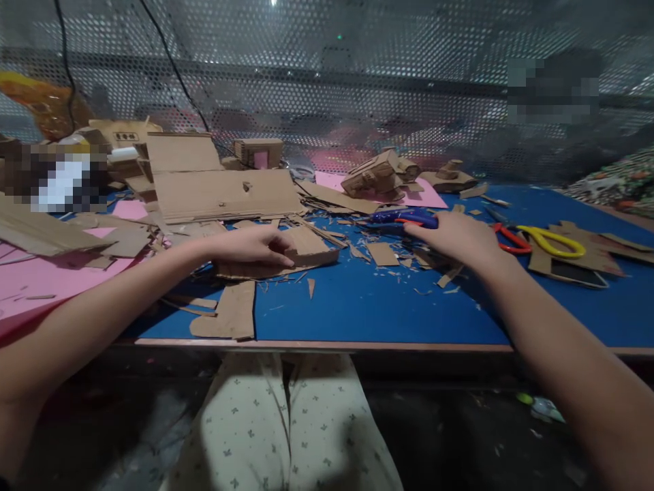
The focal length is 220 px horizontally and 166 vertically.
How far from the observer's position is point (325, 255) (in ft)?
0.998

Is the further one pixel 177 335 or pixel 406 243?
pixel 406 243

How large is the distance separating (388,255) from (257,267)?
208 millimetres

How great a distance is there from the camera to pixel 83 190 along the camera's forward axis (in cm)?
36.1

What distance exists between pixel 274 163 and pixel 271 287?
0.429 meters

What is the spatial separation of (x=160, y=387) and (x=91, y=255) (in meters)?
0.912

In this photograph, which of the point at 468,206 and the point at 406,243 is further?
the point at 468,206

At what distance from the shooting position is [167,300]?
0.224 meters

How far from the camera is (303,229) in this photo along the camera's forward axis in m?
0.375

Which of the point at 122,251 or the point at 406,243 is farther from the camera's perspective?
the point at 406,243

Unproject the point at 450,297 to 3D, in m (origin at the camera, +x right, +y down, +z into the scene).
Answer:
(0.159, 0.092, 0.326)

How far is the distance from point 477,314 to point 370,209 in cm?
29.9

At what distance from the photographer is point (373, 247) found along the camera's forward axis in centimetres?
38.0

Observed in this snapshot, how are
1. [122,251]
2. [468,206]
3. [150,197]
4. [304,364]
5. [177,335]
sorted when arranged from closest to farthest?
[177,335], [122,251], [150,197], [304,364], [468,206]

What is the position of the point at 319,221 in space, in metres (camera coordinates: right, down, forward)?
(-0.018, -0.061, 0.430)

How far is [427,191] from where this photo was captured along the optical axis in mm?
611

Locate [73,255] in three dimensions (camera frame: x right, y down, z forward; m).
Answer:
(-0.342, 0.017, 0.234)

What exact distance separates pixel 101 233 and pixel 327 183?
50.2 centimetres

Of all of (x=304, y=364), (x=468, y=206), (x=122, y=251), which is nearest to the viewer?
(x=122, y=251)

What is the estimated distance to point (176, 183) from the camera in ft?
1.063

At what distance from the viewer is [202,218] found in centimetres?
33.5

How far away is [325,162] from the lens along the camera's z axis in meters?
0.769

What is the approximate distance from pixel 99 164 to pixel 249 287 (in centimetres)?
51.6
